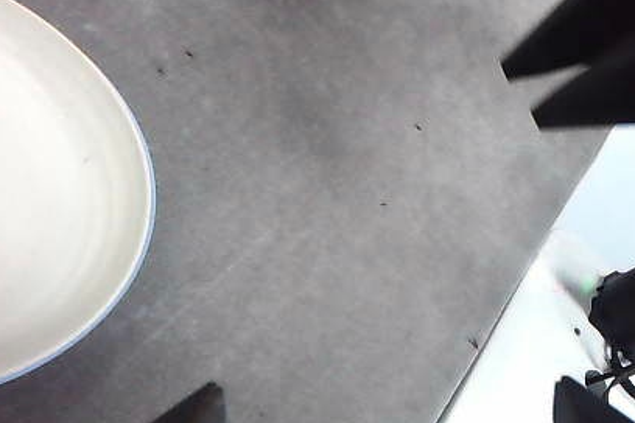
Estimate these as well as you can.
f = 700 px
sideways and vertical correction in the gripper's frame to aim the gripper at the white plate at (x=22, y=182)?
16.9 cm left / 2.2 cm down
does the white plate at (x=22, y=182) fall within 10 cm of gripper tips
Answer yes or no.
no
